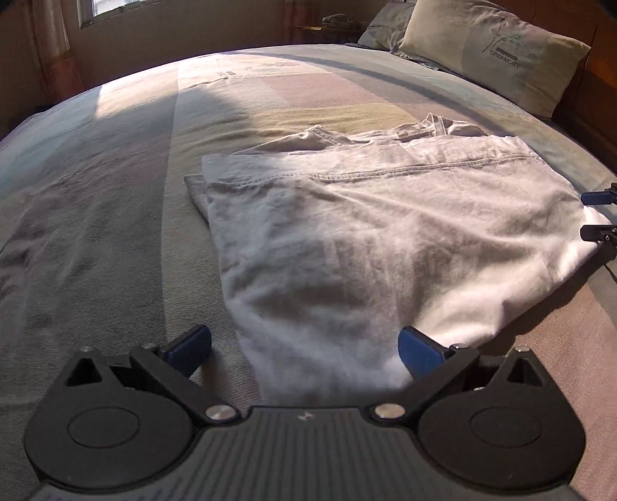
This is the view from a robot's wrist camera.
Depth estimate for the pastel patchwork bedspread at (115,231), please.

Roughly 23.0 centimetres.

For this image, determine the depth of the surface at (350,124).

Roughly 39.0 centimetres.

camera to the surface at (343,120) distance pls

Roughly 40.2 centimetres.

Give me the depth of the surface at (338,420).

Roughly 5.7 centimetres.

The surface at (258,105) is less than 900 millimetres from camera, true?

Yes.

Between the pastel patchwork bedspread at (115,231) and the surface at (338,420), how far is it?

Roughly 26.5 centimetres.

